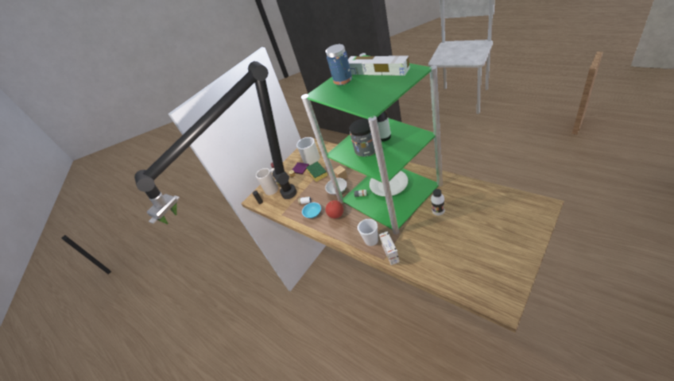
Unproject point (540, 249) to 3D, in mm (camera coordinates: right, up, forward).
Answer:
(638, -185, 1097)

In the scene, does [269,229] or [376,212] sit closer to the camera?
[376,212]

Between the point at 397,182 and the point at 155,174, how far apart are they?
2.943 feet

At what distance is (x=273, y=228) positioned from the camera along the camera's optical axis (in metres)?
1.95

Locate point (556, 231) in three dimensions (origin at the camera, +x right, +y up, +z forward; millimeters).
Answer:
(1306, -243, 2082)

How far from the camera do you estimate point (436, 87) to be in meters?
1.08

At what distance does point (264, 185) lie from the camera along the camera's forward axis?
5.098 feet

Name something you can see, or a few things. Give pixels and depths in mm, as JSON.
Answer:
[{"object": "jar", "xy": [362, 138], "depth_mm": 1158}, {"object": "bowl", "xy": [311, 210], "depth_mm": 1455}, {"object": "mug", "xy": [309, 152], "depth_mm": 1630}, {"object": "bottle", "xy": [437, 202], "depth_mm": 1238}]

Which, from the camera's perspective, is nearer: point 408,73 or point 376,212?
point 408,73

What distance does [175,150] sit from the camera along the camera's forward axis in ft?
3.83

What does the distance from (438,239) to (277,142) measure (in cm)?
70.5

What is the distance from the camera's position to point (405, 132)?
4.142ft

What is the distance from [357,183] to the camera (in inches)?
59.35

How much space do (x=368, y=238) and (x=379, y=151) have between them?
1.167ft

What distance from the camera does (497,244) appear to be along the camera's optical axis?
114.5cm

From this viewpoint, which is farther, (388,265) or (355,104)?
(388,265)

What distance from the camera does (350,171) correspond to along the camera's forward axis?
1.57 metres

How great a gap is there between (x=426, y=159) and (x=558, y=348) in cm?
153.8
